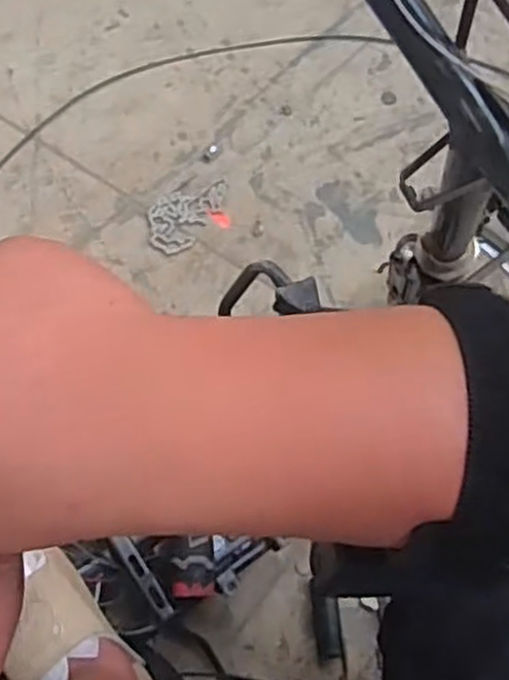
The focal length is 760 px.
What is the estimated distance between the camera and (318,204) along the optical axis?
128.7 cm

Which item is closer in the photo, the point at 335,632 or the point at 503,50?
the point at 335,632

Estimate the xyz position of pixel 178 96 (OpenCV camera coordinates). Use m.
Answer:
(-0.139, -0.445, 1.367)

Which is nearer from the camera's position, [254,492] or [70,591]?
[254,492]

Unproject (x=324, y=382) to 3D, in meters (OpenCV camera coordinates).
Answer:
(0.018, 0.011, 0.201)

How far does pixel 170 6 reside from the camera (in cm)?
146.0

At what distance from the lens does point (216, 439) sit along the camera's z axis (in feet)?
0.65

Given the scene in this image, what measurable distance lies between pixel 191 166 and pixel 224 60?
26.6 centimetres

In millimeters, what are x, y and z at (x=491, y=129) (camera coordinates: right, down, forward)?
(113, -102, 368)

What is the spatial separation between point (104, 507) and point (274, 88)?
4.257 ft

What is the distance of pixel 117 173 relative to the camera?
50.26 inches

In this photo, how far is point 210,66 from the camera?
141.3cm

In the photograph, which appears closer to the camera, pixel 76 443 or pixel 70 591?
pixel 76 443

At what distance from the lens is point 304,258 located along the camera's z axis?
125.1cm

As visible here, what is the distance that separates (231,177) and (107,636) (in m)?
0.77

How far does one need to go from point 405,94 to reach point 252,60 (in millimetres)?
293

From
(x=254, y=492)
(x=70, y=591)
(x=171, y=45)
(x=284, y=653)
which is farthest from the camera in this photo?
(x=171, y=45)

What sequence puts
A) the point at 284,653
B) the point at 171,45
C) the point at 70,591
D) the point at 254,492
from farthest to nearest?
the point at 171,45
the point at 284,653
the point at 70,591
the point at 254,492

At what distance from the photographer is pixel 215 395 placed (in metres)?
0.20

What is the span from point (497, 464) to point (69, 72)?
1.34 m

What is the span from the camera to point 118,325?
0.708 ft

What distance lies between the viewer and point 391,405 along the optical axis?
19.9 cm

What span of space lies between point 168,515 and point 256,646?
872mm
